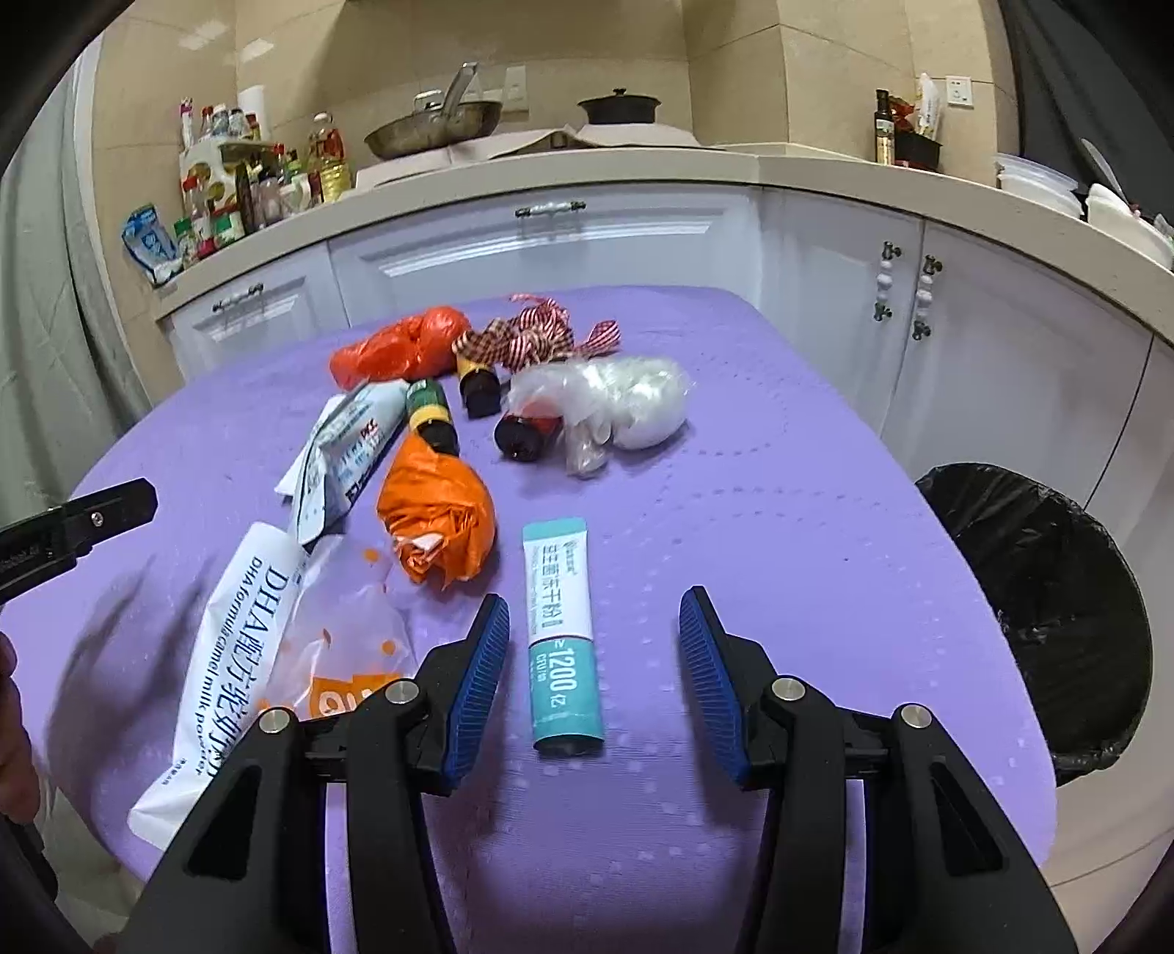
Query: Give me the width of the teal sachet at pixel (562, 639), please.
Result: 18 mm.
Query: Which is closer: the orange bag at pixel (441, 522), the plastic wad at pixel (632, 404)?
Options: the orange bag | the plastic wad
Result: the orange bag
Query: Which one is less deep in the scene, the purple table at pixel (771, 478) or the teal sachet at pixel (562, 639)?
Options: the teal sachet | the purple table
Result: the teal sachet
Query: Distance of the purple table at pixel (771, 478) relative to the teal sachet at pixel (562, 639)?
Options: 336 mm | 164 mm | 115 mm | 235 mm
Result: 115 mm
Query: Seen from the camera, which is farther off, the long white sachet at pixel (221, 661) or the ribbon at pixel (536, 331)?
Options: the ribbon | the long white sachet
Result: the ribbon
